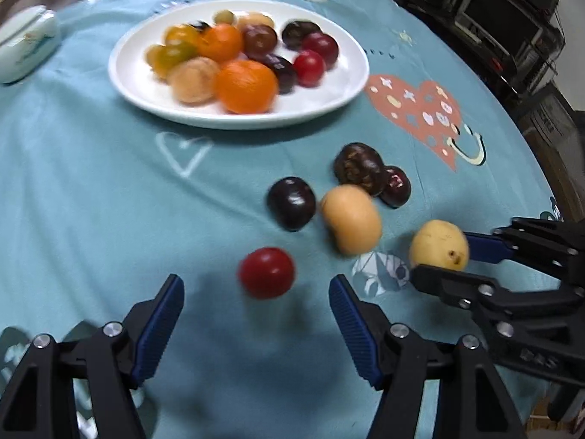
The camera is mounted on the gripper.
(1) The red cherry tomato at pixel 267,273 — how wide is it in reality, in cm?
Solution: 3.1 cm.
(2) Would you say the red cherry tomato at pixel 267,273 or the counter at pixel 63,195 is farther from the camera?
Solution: The counter.
